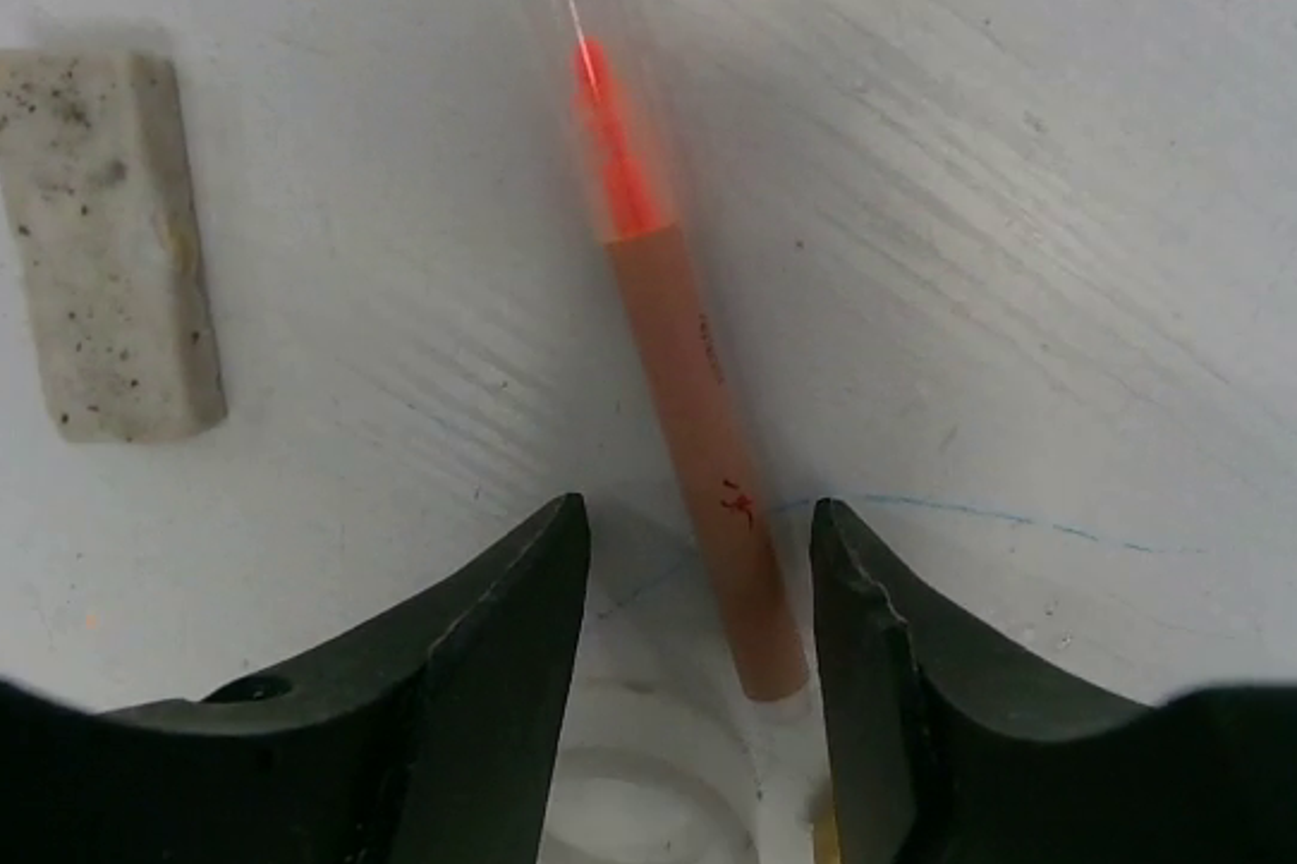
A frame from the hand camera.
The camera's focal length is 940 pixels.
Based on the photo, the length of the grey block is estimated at 5.3 cm.
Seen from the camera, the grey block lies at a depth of 12.4 cm.
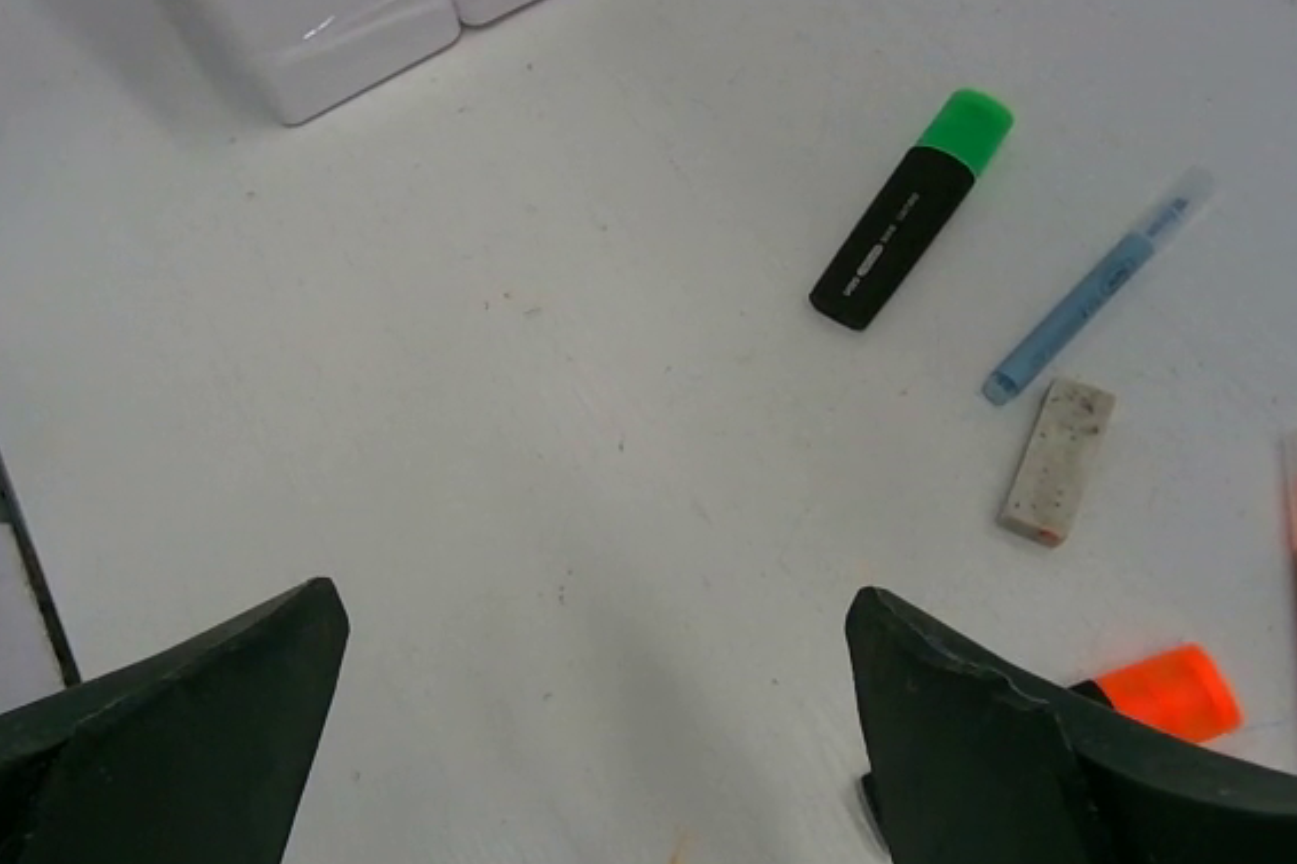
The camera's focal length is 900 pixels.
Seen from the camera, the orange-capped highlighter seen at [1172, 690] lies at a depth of 25.1 cm.
